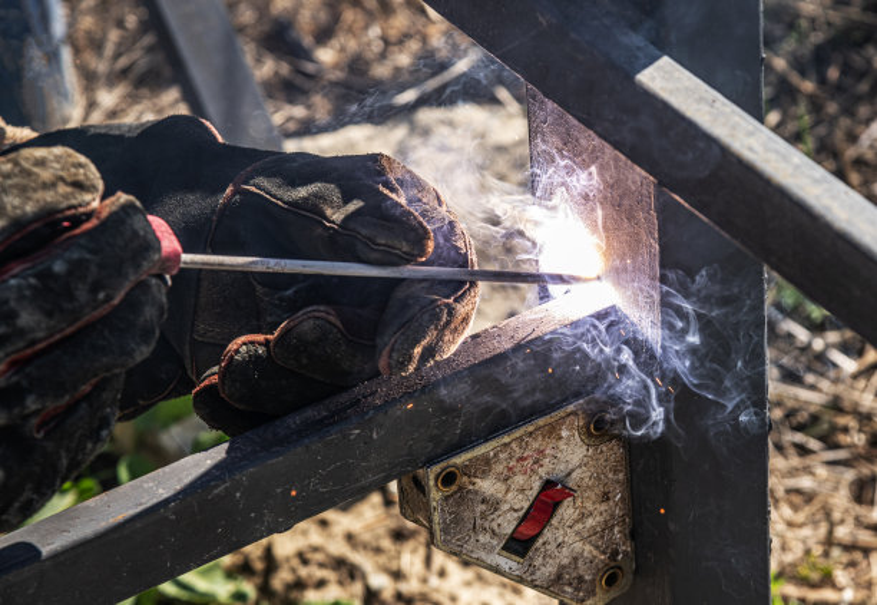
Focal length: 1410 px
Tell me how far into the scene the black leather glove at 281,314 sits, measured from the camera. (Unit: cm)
67.7 cm or so.

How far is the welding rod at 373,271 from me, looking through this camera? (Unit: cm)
About 62.2 cm.

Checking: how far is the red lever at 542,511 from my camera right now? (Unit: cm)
About 70.6 cm from the camera.

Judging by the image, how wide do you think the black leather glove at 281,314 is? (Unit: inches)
Around 5.3 in across.

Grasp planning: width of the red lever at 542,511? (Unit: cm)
1.1 cm

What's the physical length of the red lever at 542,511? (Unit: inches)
It measures roughly 1.4 in.

